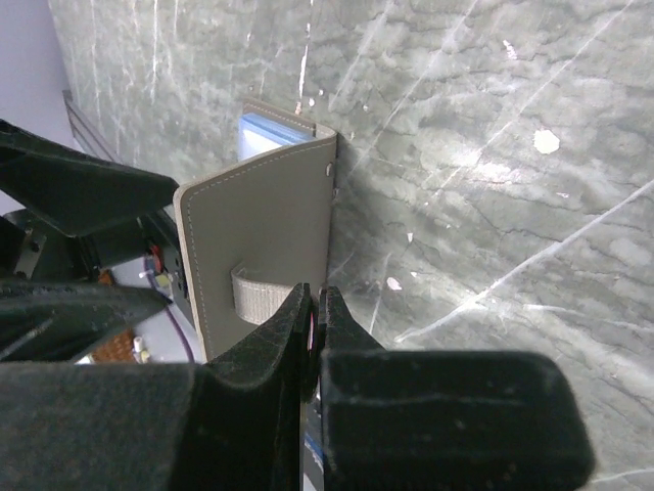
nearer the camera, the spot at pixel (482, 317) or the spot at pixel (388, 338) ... the spot at pixel (482, 317)
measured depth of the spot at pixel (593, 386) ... 13.5cm
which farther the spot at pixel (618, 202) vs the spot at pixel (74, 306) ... the spot at pixel (74, 306)
